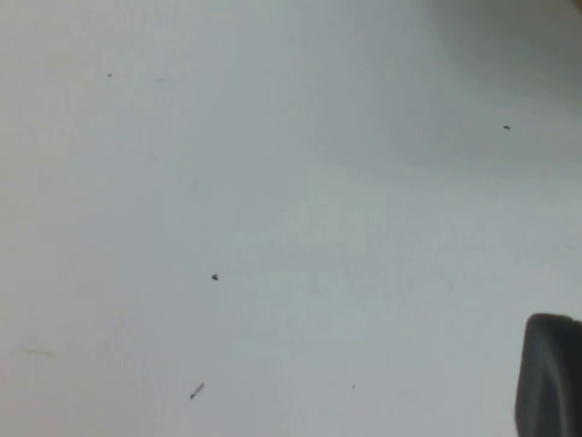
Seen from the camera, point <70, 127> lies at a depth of 36cm.
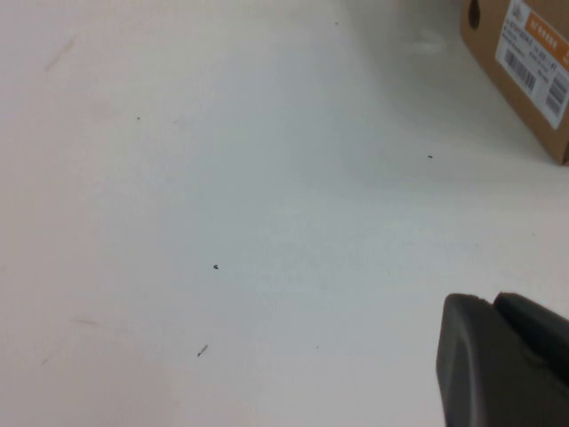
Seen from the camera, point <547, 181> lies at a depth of 35cm.
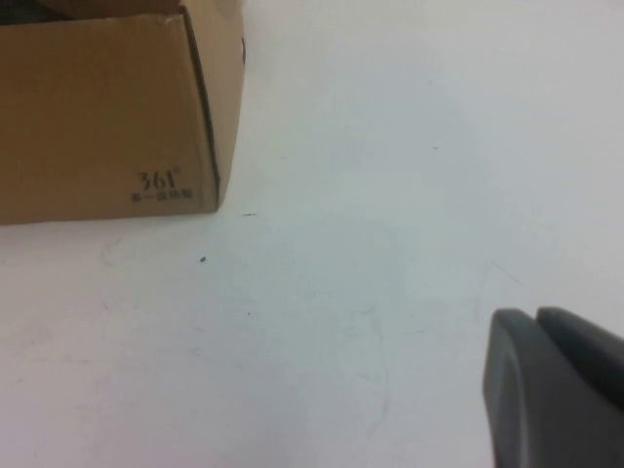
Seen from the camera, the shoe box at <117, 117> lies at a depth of 32cm.
